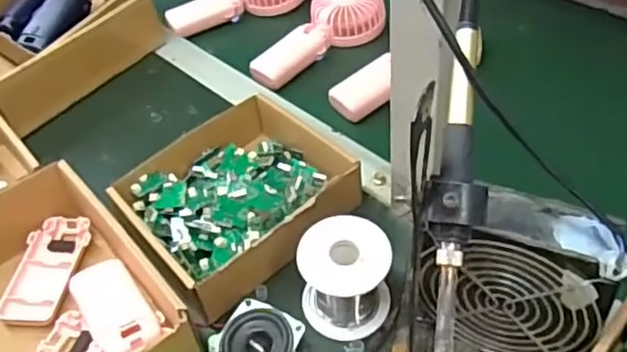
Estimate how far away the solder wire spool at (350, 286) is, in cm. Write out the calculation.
Opposite edges: (343, 215), (343, 343)
Real size ~ 9.4 cm
Apparent size = 343 - 215 = 128 px
Focal length ~ 640 px
Distance = focal length * real size / apparent size = 640 * 9.4 / 128 = 47.0 cm
